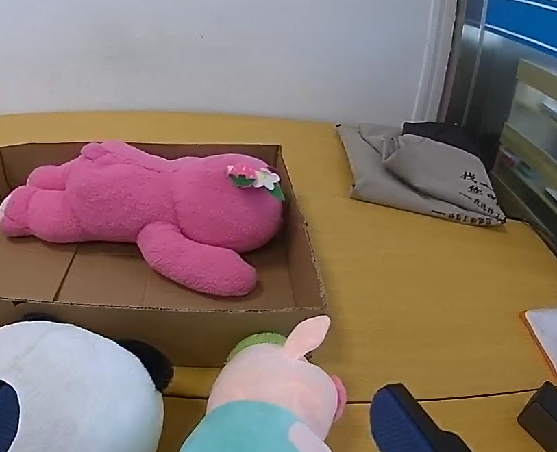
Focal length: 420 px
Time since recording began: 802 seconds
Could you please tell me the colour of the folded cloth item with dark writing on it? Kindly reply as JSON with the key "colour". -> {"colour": "grey"}
Is it the case that the white panda plush at column 53, row 429 is closer to the camera than the pink plush bear at column 149, row 213? -> yes
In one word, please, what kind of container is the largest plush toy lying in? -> Box
Ranking the shallow cardboard box at column 81, row 312 and the surface at column 117, row 199 by distance from the camera, which comes out farther? Use a full sentence. -> Of the shallow cardboard box at column 81, row 312 and the surface at column 117, row 199, the more remote from the camera is the surface at column 117, row 199.
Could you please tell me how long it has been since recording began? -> 802 seconds
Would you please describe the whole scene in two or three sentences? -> A large pink plush toy with a flower decoration on its head lies in an open cardboard box on a yellow wooden table. Two more plush toys, one black and white and one pink with teal clothing, are in front of the box. A folded grey cloth item with dark writing rests on the table behind and to the right.
How far is the grey cloth bag at column 423, row 175 from where the picture was taken? No need to be exact. Use a full sentence. -> Relative to the camera, the grey cloth bag at column 423, row 175 sits at a depth of 73 centimeters.
